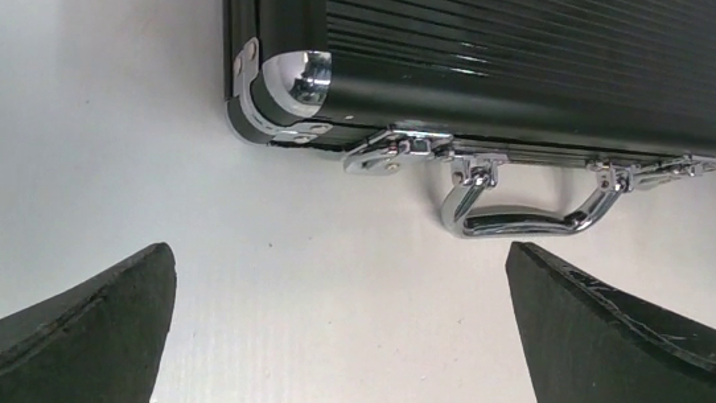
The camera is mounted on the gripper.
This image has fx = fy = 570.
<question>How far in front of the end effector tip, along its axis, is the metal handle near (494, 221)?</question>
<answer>~0.076 m</answer>
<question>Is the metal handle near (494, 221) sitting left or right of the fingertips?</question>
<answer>right</answer>
